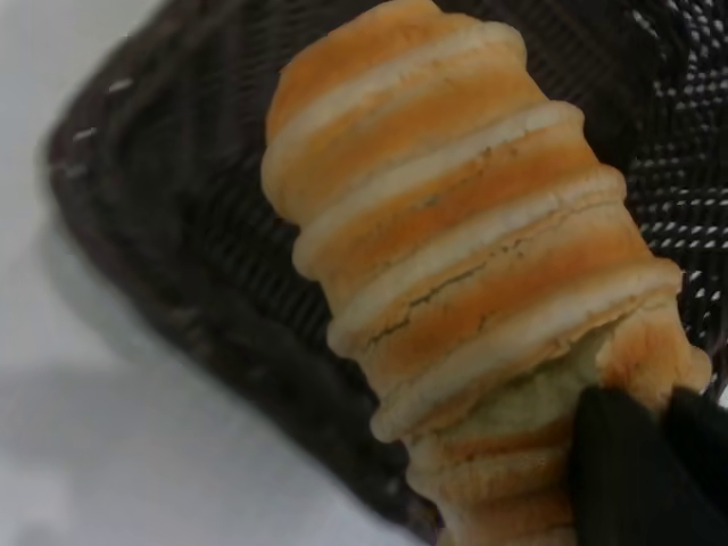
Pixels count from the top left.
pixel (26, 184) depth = 10.3 inches
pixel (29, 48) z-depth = 10.6 inches
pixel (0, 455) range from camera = 9.7 inches
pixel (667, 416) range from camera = 4.3 inches
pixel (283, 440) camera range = 11.0 inches
